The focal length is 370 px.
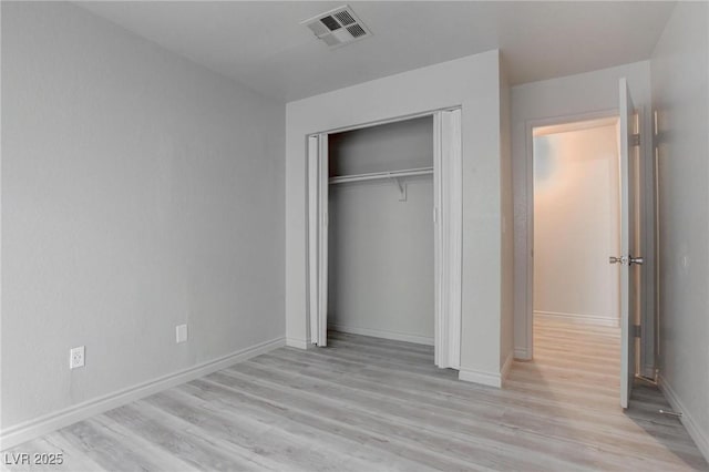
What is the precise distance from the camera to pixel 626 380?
7.30 ft

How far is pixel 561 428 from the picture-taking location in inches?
81.4

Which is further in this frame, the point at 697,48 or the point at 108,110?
the point at 108,110

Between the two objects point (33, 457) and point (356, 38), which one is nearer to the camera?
point (33, 457)

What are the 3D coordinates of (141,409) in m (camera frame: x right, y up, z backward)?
(-1.35, -1.09, -2.33)

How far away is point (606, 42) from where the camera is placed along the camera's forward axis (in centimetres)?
262

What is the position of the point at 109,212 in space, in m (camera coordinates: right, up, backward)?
(-1.55, 0.15, -2.33)

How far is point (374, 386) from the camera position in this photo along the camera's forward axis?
270 cm

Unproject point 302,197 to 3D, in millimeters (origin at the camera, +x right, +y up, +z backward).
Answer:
(-513, 381, -3676)

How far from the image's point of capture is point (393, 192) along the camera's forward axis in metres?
3.95

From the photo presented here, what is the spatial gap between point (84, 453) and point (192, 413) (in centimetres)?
55

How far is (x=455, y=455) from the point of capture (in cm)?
181

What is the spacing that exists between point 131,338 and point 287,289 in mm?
1543

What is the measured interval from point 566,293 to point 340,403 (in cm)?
368

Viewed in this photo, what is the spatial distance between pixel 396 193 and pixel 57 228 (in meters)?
2.85

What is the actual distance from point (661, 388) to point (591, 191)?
2730 mm

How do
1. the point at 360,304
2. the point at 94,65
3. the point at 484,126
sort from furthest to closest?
the point at 360,304 → the point at 484,126 → the point at 94,65

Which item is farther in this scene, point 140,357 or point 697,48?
point 140,357

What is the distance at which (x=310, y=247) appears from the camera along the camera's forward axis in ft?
12.0

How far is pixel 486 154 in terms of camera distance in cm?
274

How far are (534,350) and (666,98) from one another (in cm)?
232

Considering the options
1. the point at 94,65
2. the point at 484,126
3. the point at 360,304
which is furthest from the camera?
the point at 360,304

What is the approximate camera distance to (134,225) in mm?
2471
